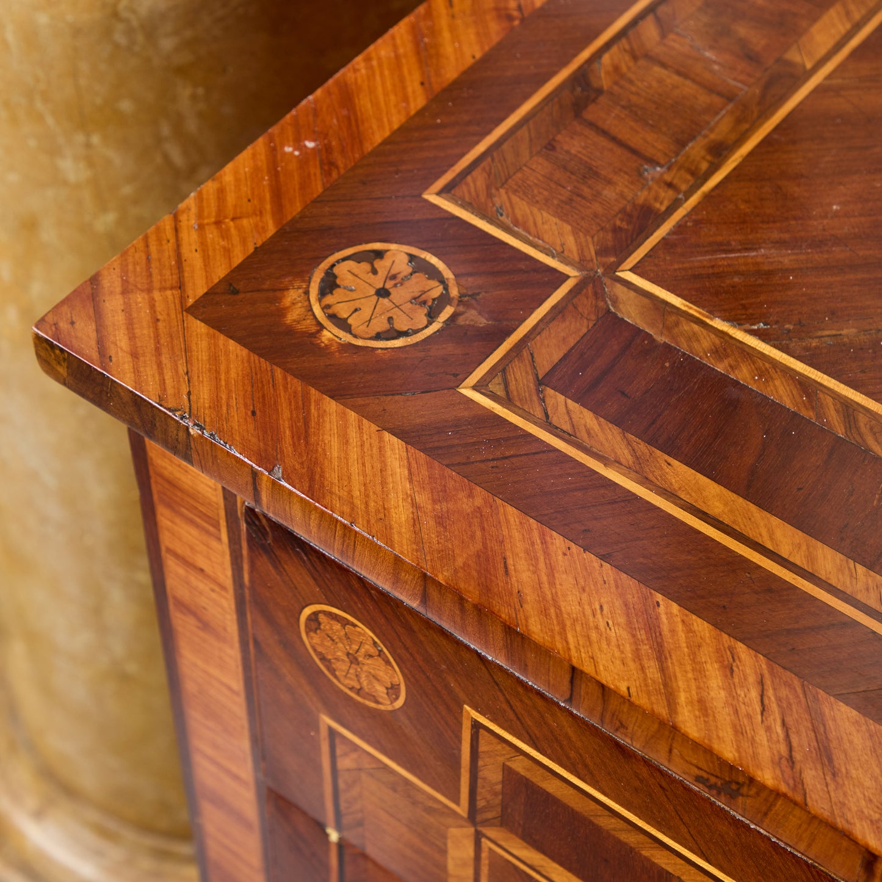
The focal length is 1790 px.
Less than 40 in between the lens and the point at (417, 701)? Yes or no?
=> yes
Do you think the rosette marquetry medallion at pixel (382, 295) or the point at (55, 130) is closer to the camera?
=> the rosette marquetry medallion at pixel (382, 295)
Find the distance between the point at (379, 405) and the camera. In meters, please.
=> roughly 0.567 m
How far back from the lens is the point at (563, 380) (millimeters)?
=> roughly 579 mm
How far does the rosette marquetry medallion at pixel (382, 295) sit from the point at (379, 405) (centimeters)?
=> roughly 4.5 cm
